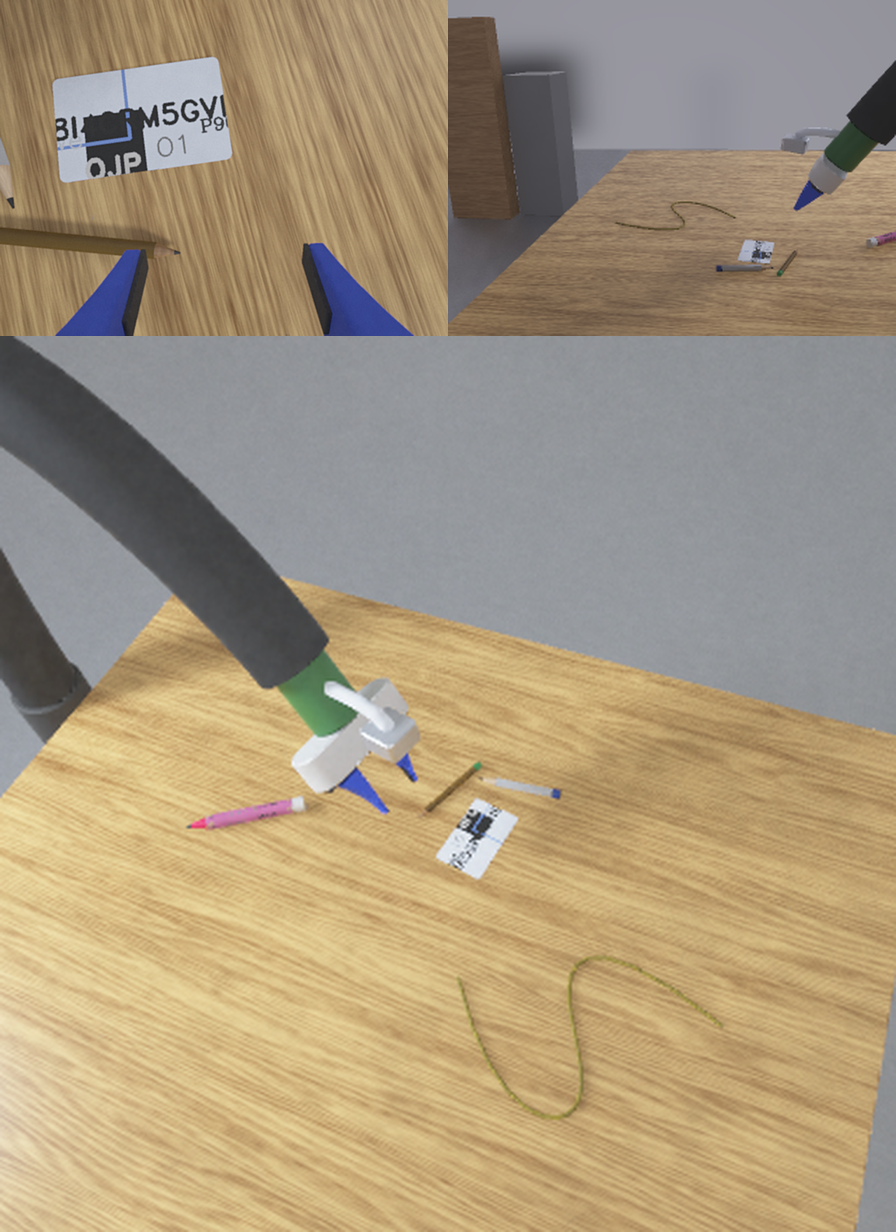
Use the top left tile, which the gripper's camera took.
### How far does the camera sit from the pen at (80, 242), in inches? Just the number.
6.5

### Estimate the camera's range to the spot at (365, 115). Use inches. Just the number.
7.0

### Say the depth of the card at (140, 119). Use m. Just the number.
0.179

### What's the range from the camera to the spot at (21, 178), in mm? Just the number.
177

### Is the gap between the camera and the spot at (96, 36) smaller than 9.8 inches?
Yep

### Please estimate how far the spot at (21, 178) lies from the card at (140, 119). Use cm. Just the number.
6.6

